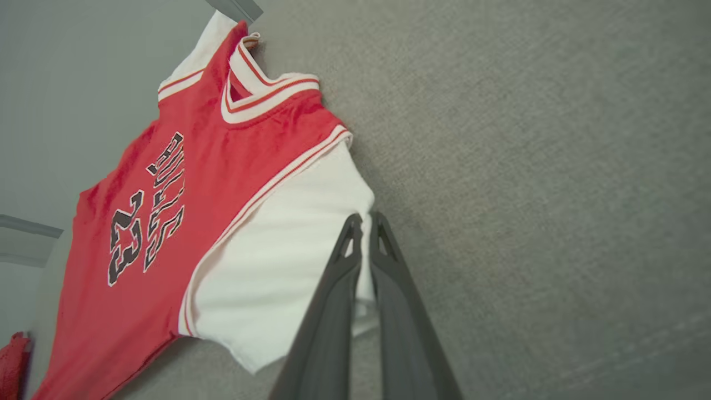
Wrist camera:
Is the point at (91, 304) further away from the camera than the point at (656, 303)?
yes
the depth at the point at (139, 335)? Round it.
20cm
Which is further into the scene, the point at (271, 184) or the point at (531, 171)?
the point at (271, 184)
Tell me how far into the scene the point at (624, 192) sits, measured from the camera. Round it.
11cm
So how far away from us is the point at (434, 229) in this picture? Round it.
14cm
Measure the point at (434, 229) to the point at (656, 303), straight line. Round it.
9cm
